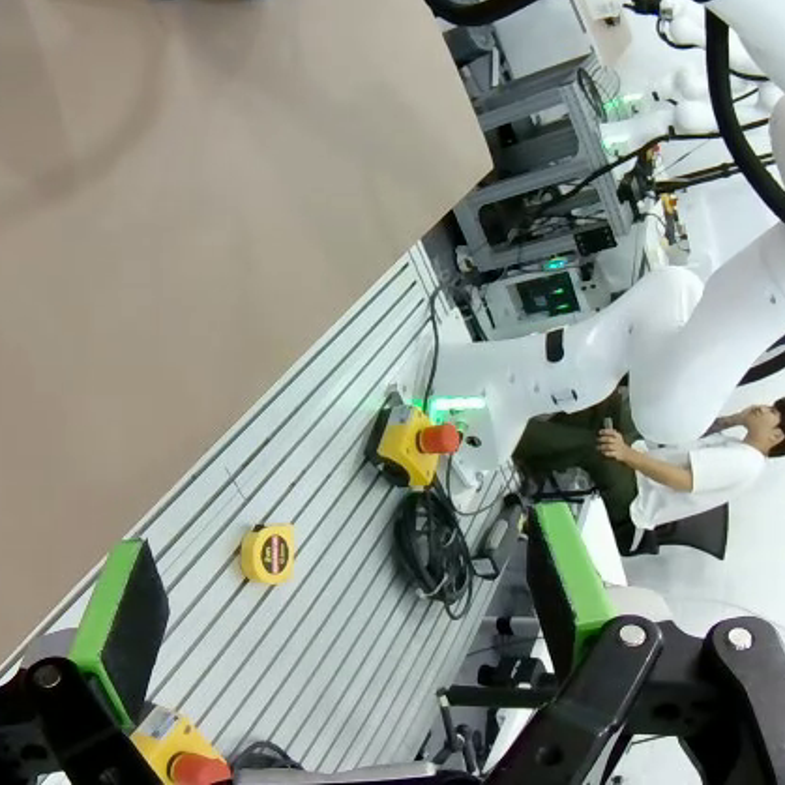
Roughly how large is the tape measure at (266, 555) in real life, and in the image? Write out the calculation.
Physical size ≈ 5.9 cm
Opposite edges: (266, 525), (266, 583)
Apparent size = 583 - 525 = 58 px
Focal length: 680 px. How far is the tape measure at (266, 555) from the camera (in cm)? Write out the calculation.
Depth = focal length × physical size / apparent size = 680 × 5.9 / 58 = 69.2 cm
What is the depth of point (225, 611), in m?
0.64
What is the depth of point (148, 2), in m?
0.48
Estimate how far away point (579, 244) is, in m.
2.92
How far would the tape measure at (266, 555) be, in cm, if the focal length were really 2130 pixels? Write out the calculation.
Depth = focal length × physical size / apparent size = 2130 × 5.9 / 58 = 216.7 cm
